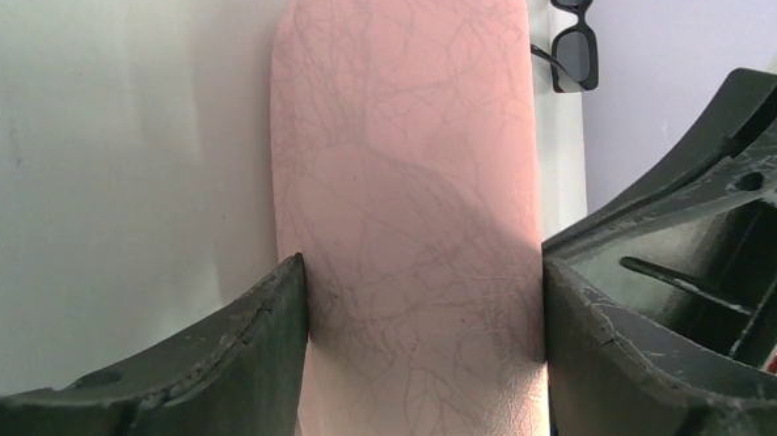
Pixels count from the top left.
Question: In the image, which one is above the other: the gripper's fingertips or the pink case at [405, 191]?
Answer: the pink case at [405, 191]

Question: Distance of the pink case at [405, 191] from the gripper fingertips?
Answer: about 0.03 metres

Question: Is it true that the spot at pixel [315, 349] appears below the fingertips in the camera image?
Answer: yes

